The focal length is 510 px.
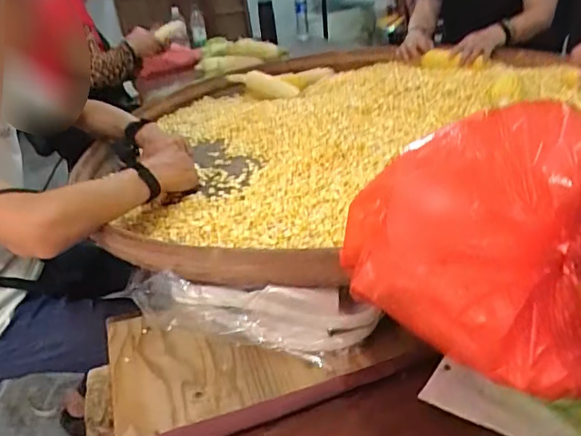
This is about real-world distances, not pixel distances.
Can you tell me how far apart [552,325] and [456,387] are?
0.447 feet

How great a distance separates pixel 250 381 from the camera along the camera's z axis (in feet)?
1.901

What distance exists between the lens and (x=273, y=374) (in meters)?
0.584

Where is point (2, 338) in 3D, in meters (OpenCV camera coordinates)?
(-0.528, 0.222, 0.909)

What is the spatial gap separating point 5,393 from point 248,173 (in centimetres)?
121.9

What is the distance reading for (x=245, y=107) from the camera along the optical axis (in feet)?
4.676

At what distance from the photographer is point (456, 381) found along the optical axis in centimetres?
53.3

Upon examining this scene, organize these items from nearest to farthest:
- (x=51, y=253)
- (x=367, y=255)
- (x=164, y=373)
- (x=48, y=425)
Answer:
(x=367, y=255) < (x=164, y=373) < (x=51, y=253) < (x=48, y=425)

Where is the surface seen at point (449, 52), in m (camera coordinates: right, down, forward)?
(0.435, -0.454, 1.416)

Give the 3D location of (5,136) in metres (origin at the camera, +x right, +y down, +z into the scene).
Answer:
(-0.750, -0.214, 1.306)

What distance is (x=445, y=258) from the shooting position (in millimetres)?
413

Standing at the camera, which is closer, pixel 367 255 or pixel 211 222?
pixel 367 255

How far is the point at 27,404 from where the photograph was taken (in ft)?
5.006

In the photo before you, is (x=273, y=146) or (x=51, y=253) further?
(x=273, y=146)

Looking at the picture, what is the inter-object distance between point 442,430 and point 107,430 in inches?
14.27

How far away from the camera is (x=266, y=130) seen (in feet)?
3.936

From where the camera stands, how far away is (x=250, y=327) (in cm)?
60.1

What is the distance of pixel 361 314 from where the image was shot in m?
0.585

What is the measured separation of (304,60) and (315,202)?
3.598 feet

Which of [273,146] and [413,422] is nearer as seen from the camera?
[413,422]

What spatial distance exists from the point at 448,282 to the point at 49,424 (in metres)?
1.417

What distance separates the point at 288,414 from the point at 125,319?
28.0 cm

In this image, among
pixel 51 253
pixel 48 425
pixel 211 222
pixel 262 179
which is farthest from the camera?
pixel 48 425
